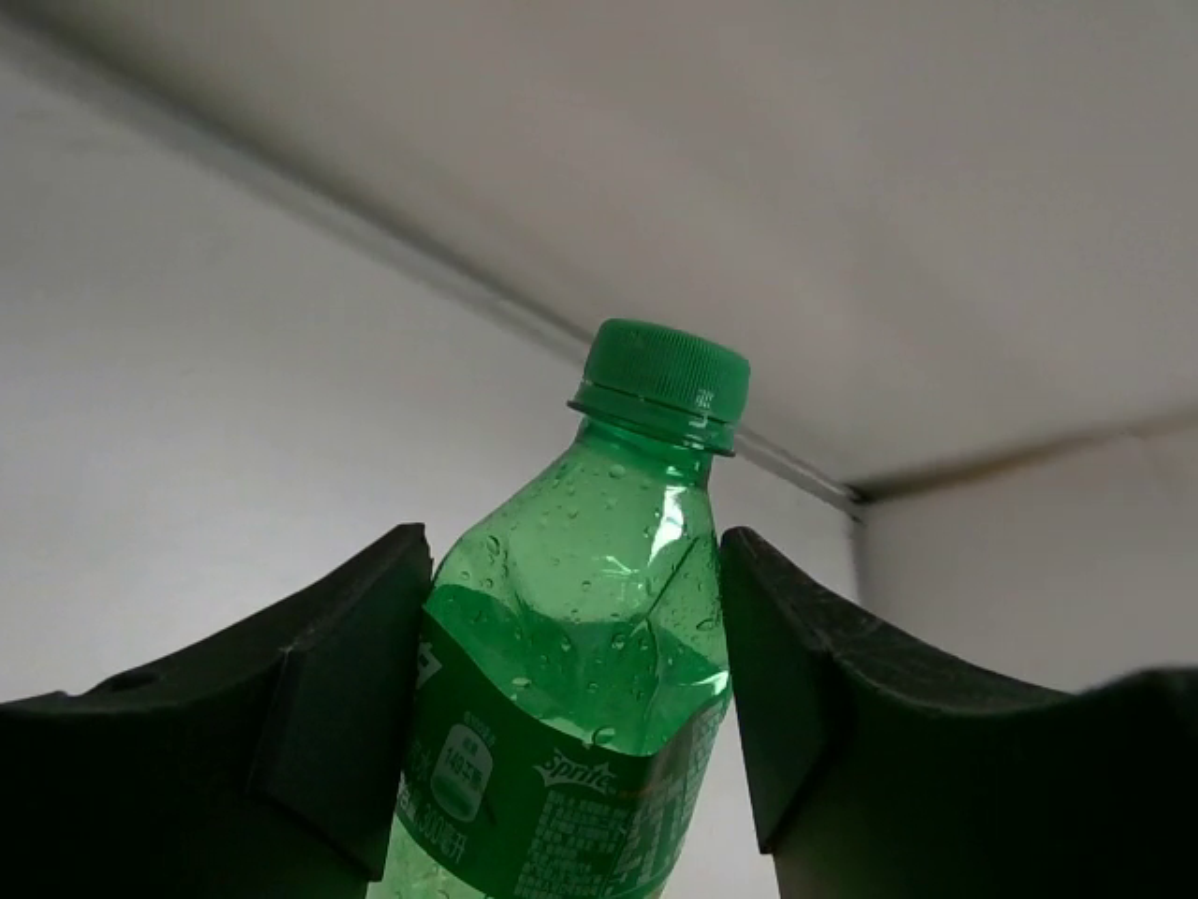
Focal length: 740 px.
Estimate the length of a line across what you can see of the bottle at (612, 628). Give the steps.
Real span: about 5.3 cm
Endpoints: (430, 596), (725, 648)
Span in the image = sqrt((725 - 430)^2 + (648 - 596)^2) = 300 px
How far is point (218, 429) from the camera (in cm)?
47.0
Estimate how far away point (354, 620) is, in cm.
10.2
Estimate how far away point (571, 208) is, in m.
0.610
